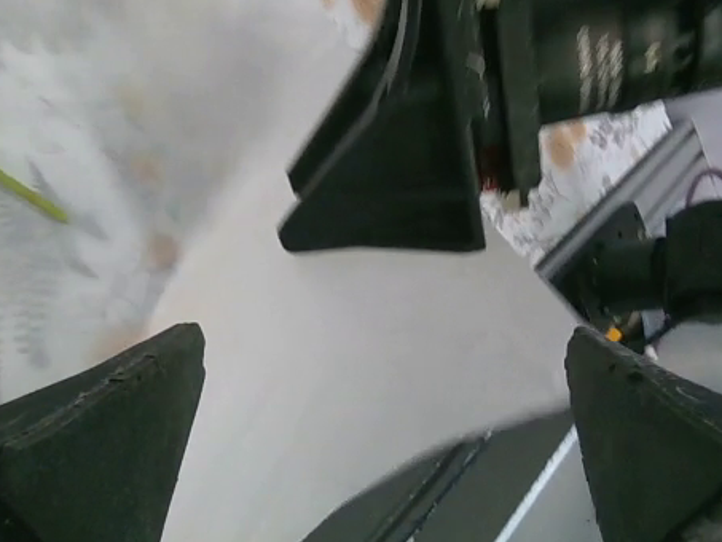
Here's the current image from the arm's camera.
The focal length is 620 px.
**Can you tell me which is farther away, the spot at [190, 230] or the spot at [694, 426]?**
the spot at [190, 230]

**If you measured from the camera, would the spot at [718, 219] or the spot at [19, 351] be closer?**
the spot at [19, 351]

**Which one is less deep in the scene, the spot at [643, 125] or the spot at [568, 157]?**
the spot at [568, 157]

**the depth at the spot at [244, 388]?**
33.3 centimetres

